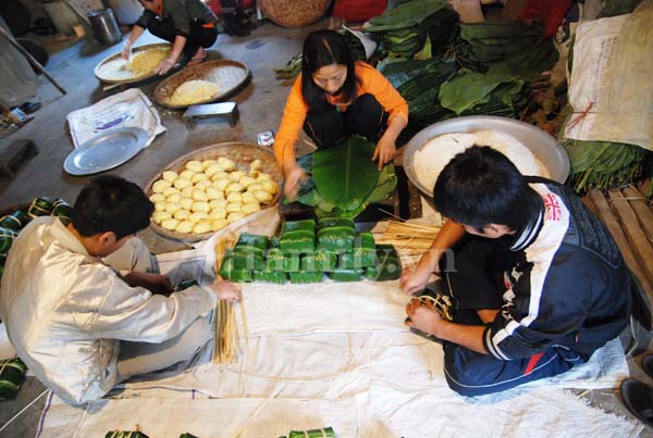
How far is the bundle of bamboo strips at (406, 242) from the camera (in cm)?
220.5
